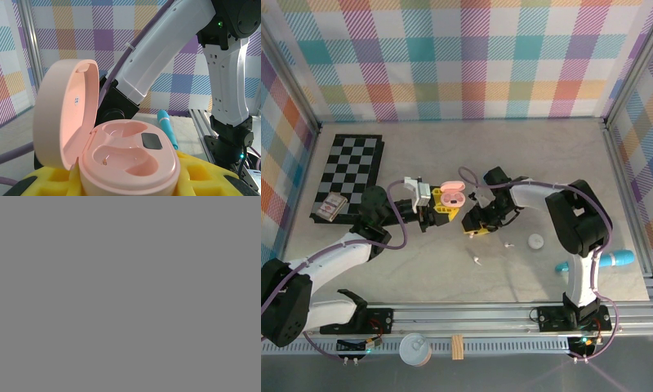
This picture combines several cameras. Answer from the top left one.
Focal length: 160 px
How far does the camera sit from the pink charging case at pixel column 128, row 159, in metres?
0.060m.

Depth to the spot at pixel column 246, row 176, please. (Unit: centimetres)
39.0cm.

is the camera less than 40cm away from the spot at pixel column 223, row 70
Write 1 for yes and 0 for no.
1

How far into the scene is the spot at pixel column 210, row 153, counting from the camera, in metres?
0.470m.

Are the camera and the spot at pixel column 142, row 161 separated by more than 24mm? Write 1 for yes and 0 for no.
1

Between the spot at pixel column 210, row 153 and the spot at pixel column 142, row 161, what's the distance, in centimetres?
49.4cm.

